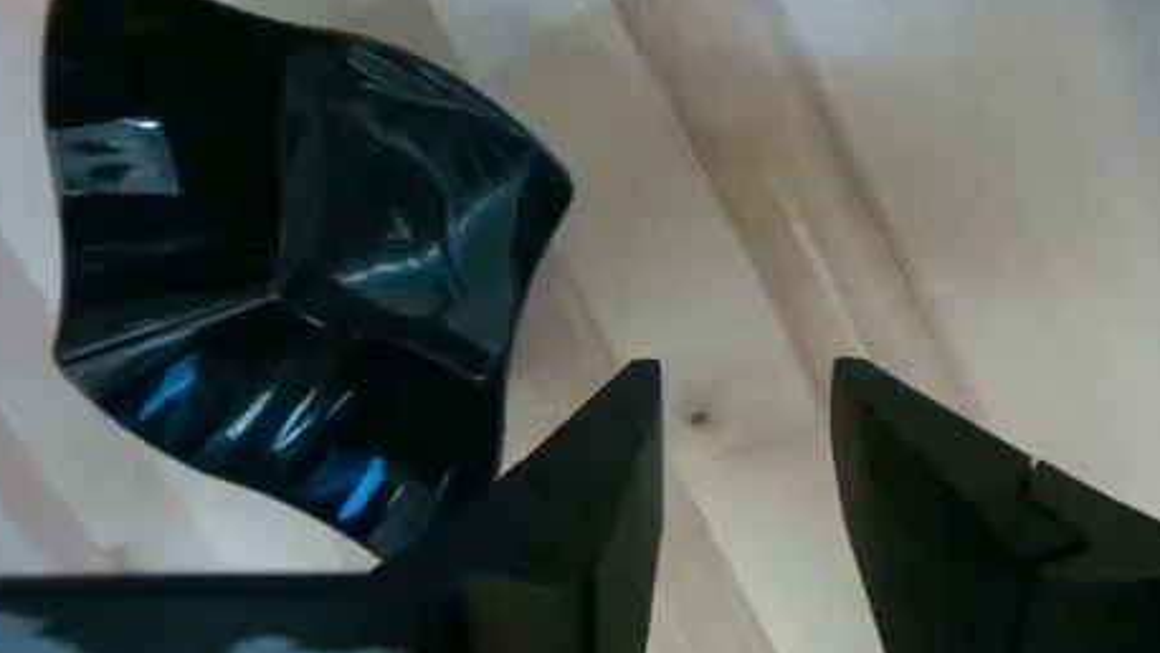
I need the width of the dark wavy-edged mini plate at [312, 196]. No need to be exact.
Approximately 7 cm
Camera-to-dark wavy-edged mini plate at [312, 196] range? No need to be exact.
Approximately 12 cm
